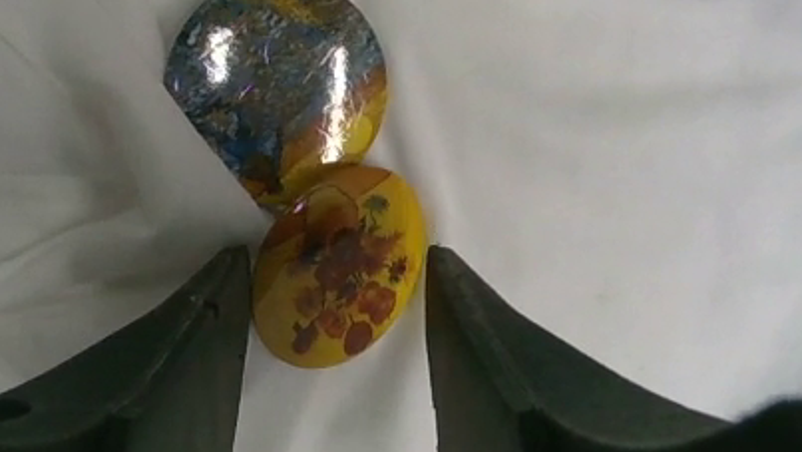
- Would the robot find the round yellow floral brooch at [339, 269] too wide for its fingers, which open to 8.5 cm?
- No.
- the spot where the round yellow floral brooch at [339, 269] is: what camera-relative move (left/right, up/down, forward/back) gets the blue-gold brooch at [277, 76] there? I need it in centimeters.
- Right by 1.1 cm, down by 3.7 cm and forward by 0.7 cm.
